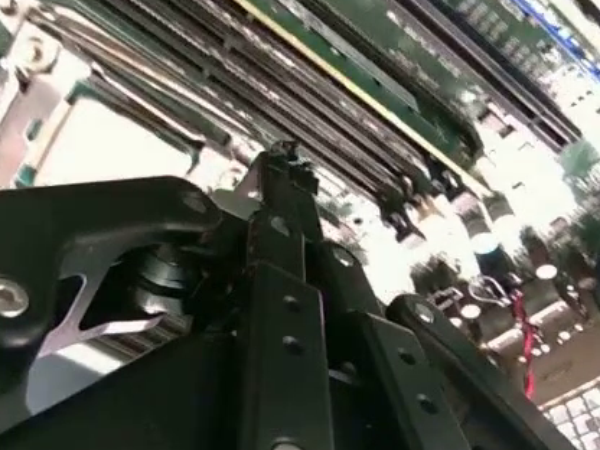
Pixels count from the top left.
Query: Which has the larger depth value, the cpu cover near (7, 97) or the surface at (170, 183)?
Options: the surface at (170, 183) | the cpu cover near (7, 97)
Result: the cpu cover near (7, 97)
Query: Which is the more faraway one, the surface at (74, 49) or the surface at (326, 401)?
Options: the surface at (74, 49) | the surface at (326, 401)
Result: the surface at (74, 49)
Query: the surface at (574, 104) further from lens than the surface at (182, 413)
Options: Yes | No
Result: Yes
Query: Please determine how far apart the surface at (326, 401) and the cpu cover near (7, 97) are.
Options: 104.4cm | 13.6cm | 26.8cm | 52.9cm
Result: 13.6cm
